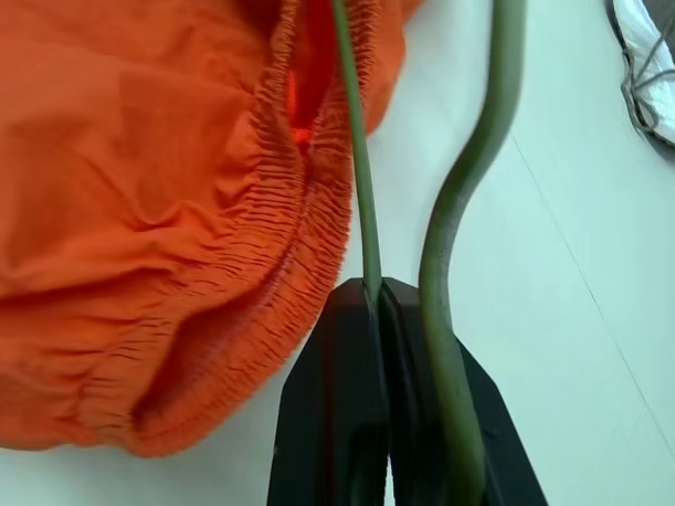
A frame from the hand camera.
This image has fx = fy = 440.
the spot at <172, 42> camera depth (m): 0.172
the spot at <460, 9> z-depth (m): 0.354
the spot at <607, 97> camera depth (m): 0.434
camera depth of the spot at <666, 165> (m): 0.457
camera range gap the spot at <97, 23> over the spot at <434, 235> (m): 0.095
